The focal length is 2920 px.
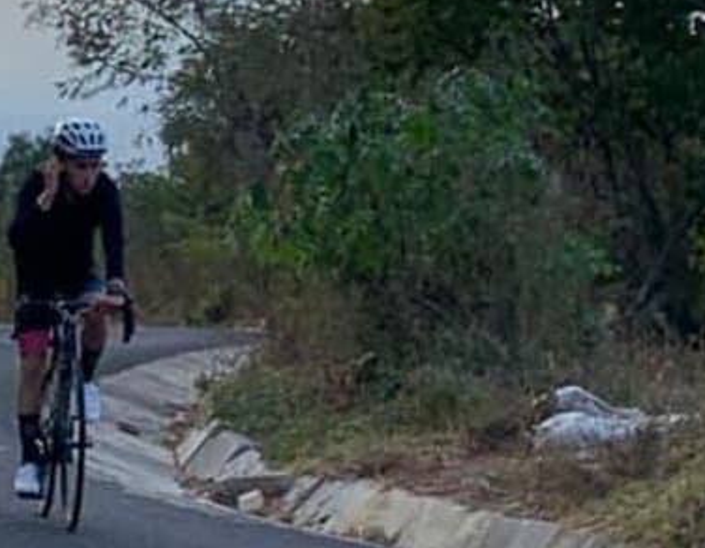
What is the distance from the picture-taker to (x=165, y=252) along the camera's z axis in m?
47.3

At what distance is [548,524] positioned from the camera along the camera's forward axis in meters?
13.7

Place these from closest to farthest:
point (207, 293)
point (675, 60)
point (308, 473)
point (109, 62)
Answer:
1. point (308, 473)
2. point (675, 60)
3. point (109, 62)
4. point (207, 293)

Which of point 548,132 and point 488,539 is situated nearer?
point 488,539

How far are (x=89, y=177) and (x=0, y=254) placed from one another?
48.2m

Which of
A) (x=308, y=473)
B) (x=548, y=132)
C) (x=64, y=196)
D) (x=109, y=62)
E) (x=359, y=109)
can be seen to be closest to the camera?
(x=64, y=196)

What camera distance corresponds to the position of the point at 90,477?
58.1ft

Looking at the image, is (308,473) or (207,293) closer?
(308,473)

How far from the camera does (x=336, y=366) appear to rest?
19.9 meters

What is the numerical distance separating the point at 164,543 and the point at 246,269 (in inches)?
502

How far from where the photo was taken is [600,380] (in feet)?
58.7

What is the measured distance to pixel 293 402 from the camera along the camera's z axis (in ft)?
65.7

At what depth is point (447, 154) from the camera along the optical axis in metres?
19.4

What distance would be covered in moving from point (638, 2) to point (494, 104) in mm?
12413

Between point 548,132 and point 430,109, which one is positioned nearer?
point 430,109

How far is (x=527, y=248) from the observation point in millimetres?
19220

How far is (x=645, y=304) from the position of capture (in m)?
29.7

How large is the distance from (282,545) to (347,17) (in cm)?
2195

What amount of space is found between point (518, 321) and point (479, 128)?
1.39m

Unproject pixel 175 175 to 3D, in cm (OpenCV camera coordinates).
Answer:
(-247, -137, 4076)

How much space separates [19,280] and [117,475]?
4826 mm

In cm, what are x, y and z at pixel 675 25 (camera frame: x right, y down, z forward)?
(353, -271, 3211)

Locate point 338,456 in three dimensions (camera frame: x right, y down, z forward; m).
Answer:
(-0.08, 1.07, 17.11)
